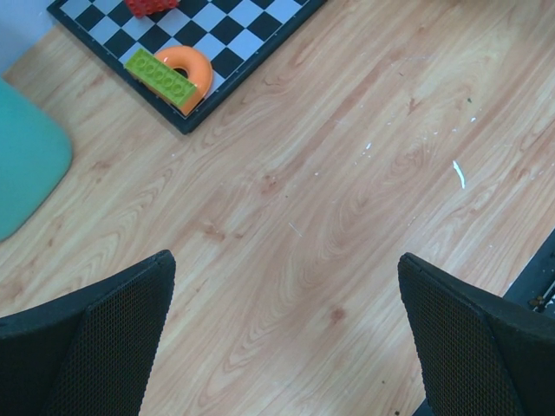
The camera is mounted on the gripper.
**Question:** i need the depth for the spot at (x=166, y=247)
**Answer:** Somewhere near 44.5 cm.

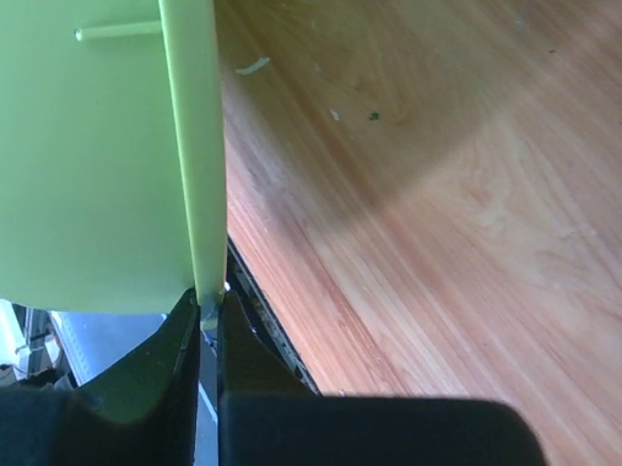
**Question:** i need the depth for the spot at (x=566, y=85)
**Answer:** Somewhere near 19.3 cm.

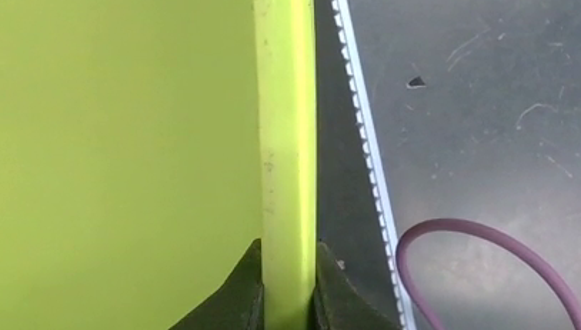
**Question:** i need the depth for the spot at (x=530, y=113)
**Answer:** Somewhere near 48.9 cm.

